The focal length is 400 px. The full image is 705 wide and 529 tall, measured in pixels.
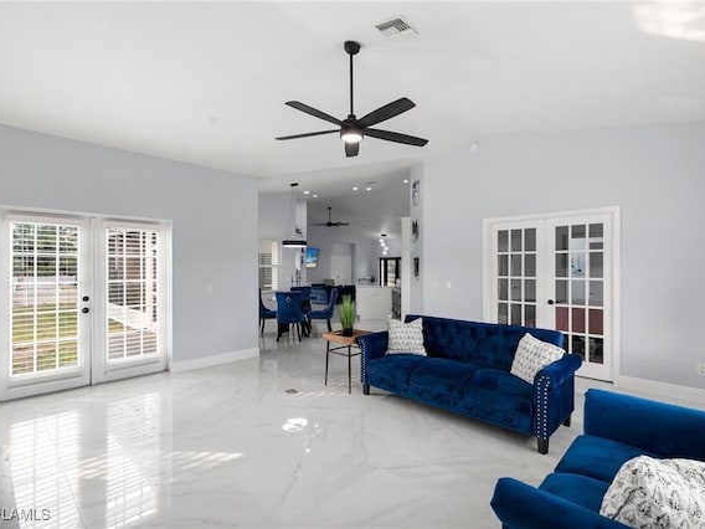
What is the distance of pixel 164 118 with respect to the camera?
395 centimetres

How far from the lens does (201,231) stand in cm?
555

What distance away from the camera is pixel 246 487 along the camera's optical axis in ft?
8.28

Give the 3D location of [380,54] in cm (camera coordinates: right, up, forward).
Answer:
(21, 160, 305)

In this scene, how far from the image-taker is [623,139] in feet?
14.1

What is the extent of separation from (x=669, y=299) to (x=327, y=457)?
377 centimetres

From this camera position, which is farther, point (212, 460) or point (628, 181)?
point (628, 181)

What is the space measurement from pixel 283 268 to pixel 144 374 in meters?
4.55

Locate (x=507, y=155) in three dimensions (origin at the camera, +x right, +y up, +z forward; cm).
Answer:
(202, 142, 519)

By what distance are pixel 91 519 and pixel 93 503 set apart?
17cm

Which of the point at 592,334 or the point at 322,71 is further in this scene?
the point at 592,334

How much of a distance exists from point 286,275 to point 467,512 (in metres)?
7.59

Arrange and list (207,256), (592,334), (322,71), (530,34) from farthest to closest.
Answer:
1. (207,256)
2. (592,334)
3. (322,71)
4. (530,34)

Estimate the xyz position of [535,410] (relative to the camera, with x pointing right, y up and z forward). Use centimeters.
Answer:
(135, -108, 293)

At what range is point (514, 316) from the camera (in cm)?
525

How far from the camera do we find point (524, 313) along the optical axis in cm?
517

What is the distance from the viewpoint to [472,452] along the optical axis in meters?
2.94

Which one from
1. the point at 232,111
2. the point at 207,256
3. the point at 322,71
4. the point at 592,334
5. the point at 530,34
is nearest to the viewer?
the point at 530,34

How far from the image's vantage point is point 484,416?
321cm

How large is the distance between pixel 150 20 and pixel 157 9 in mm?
135

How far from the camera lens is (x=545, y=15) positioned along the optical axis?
2447 millimetres

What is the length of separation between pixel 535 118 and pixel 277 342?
17.5 feet

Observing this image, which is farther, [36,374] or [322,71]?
[36,374]
